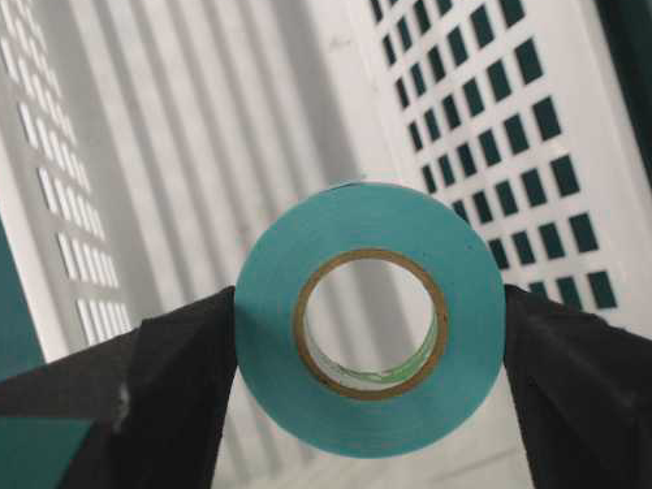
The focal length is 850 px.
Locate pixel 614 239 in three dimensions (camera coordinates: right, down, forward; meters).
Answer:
(0.073, -0.001, 0.212)

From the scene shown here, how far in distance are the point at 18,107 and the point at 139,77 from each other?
4.80 inches

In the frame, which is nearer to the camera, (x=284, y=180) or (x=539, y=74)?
(x=539, y=74)

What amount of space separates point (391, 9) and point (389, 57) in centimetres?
1.8

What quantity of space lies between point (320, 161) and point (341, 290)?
0.160 feet

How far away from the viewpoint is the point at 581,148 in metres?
0.216

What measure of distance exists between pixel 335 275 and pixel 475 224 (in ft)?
0.198

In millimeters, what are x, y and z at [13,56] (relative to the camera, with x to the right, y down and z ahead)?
(-74, -45, 206)

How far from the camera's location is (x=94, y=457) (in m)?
0.088

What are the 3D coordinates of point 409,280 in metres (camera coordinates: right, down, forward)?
(0.032, 0.014, 0.319)

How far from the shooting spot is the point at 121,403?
0.096 metres

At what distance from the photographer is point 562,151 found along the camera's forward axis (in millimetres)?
223

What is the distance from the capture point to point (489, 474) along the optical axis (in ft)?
0.941

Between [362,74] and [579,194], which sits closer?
[579,194]

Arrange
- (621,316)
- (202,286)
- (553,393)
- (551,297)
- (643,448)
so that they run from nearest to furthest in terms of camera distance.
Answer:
(643,448)
(553,393)
(621,316)
(551,297)
(202,286)

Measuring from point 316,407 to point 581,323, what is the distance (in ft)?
0.172

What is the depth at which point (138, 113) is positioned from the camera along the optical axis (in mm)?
307

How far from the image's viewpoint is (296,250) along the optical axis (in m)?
0.149

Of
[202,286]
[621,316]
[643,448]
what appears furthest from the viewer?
[202,286]

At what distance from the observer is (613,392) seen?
0.098 m

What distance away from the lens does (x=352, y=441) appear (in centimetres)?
15.7

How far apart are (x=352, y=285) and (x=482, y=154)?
7.8 centimetres

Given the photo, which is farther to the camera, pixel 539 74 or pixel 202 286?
pixel 202 286
